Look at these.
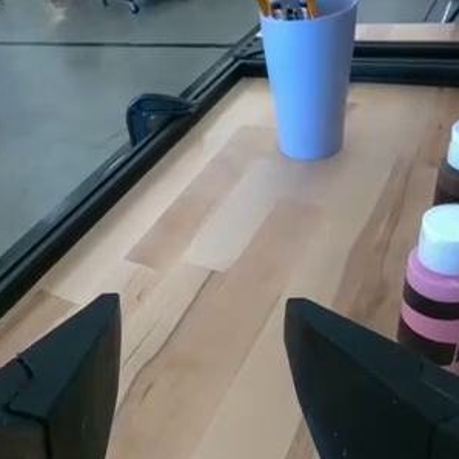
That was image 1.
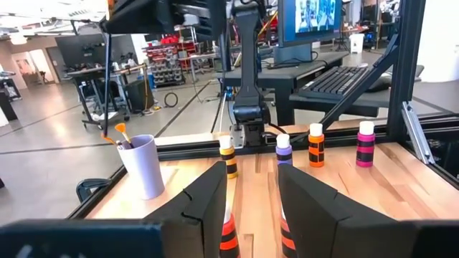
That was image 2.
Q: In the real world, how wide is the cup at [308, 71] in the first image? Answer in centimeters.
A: 6.5 cm.
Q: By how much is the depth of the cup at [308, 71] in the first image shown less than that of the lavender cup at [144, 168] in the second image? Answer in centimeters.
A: 8.5 cm.
